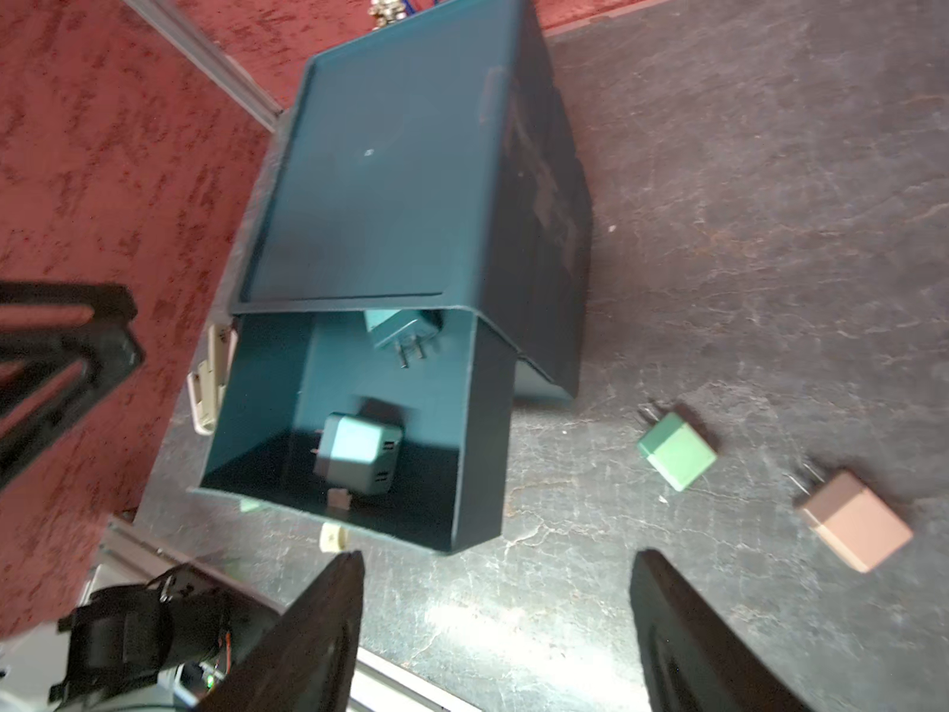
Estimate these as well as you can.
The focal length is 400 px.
[request] Toward which side edge of the image should the light teal plug at x=674, y=448 be moved to line up with the gripper?
[reply] Left
[request] The light teal plug at x=674, y=448 stays where it is. Does the pinkish beige plug at x=844, y=510 need to be moved left or right to reach it?
[reply] Left
